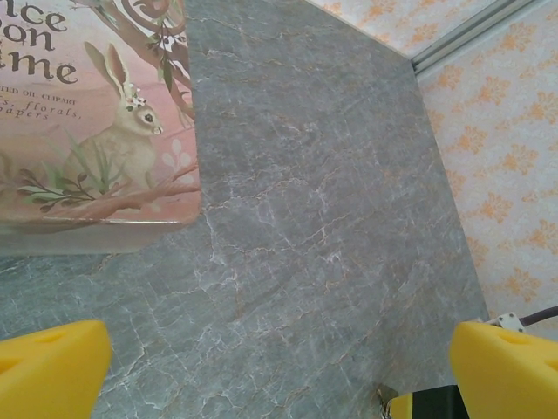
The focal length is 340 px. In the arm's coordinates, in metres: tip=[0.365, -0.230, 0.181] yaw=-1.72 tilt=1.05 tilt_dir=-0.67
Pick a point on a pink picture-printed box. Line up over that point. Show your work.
Pink picture-printed box: pixel (99, 176)
Spot straight below the gripper: (107, 348)
Offset right in the picture ≈ -0.039 m
Offset up in the picture ≈ 0.072 m
Picture right, in the arm's axes = (cos(yaw), sin(yaw)) = (cos(-1.72), sin(-1.72)) = (-0.149, -0.989)
Picture up, in the arm's axes = (-sin(yaw), cos(yaw)) = (0.989, -0.149)
Move = offset right * picture right + offset up * picture up = -0.039 * (-0.149, -0.989) + 0.072 * (0.989, -0.149) = (0.077, 0.028) m
Goal = tip + move = (0.365, -0.230) + (0.077, 0.028) = (0.442, -0.202) m
Length of the move = sqrt(0.077^2 + 0.028^2) = 0.082 m
Lined up before the move (within 0.02 m)? 0.082 >= 0.02, so no
